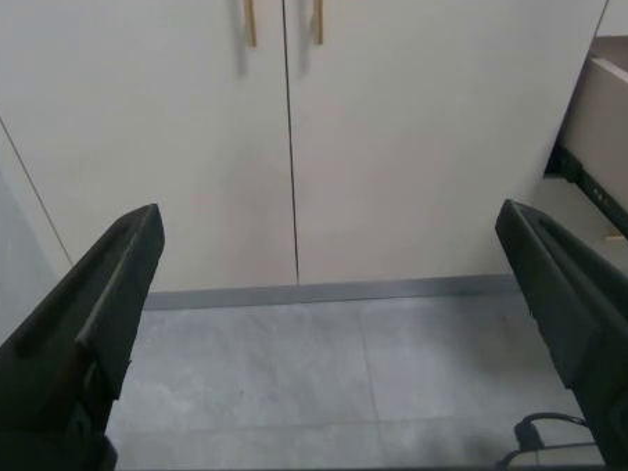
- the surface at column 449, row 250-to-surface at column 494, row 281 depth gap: 147 millimetres
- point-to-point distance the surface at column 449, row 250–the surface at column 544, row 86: 326 millimetres
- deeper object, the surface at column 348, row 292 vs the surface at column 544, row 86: the surface at column 348, row 292
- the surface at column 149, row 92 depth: 603 millimetres
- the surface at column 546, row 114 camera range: 681 millimetres
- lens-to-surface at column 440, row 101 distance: 652 millimetres
